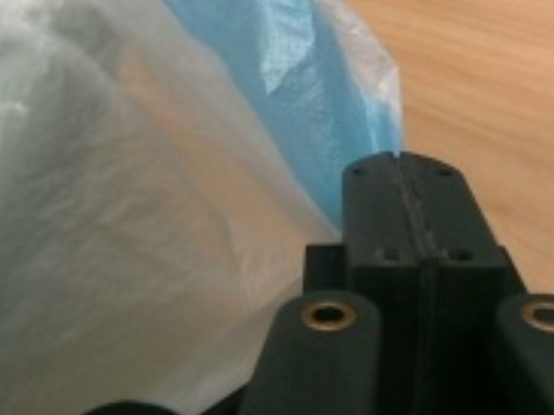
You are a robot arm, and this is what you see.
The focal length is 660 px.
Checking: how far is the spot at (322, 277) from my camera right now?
3.4 in.

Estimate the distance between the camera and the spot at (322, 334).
2.6 in.

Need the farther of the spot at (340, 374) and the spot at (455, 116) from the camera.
The spot at (455, 116).

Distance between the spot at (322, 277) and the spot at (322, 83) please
2.4 in.

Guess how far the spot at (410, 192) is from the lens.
3.9 in.

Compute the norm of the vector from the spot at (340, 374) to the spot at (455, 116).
10.7 in.

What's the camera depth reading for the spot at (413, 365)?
3.1 in.

